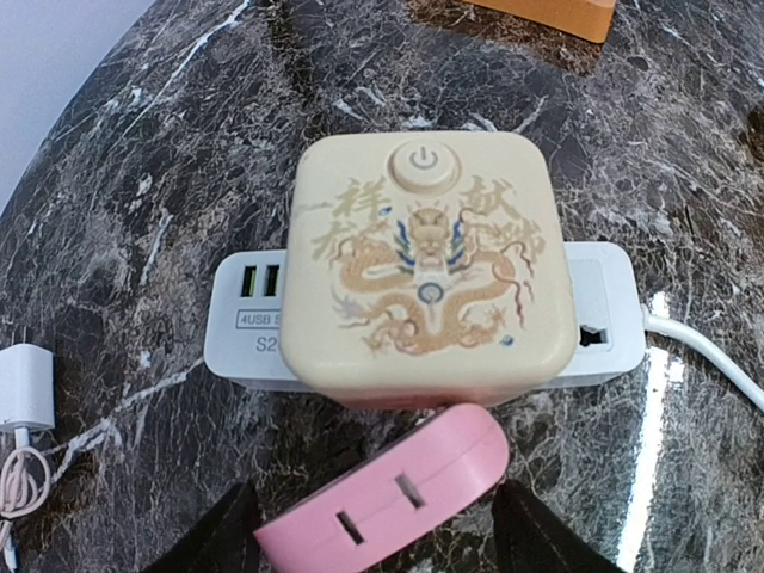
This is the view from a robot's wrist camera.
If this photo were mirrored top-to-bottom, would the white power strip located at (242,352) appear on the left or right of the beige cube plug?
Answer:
Left
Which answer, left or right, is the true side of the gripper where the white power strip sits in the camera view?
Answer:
Left
